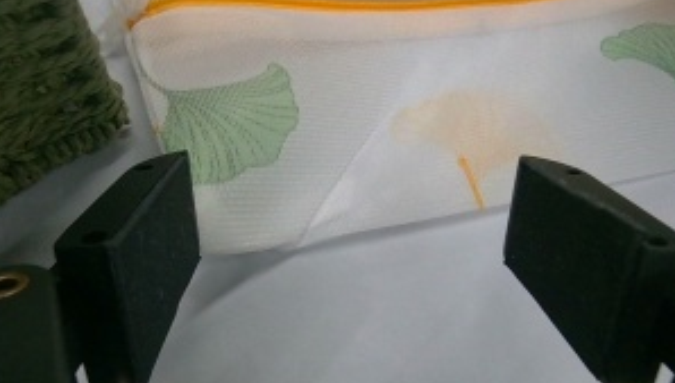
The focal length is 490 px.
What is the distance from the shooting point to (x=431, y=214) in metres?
0.14

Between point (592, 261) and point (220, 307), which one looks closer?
point (592, 261)

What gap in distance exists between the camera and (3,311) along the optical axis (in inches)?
2.43

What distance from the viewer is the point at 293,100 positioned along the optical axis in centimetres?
15.4

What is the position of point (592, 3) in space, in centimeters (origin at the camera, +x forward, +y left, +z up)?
(20.3, -10.3, 7.6)

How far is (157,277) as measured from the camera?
0.08m

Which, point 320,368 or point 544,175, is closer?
point 544,175

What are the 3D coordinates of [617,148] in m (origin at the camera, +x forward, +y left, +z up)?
(0.170, -0.095, 0.015)

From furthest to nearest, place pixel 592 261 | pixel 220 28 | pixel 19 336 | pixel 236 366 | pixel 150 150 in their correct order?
pixel 220 28 → pixel 150 150 → pixel 236 366 → pixel 592 261 → pixel 19 336

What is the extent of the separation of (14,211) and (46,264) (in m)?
0.02

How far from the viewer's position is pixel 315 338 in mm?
123

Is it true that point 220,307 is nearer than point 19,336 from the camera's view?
No

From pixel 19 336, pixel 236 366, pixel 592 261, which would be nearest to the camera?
pixel 19 336

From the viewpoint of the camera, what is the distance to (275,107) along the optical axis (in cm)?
15.2

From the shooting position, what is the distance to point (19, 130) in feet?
0.36

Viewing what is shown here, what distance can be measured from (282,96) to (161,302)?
88 millimetres

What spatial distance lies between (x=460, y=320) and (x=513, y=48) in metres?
0.11

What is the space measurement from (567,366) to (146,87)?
0.14 metres

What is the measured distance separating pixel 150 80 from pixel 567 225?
121 mm

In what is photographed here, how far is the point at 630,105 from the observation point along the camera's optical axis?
0.18 m

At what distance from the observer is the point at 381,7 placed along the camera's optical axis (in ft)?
0.59

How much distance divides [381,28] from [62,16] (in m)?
0.11

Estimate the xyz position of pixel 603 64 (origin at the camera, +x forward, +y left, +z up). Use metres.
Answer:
(0.188, -0.100, 0.047)
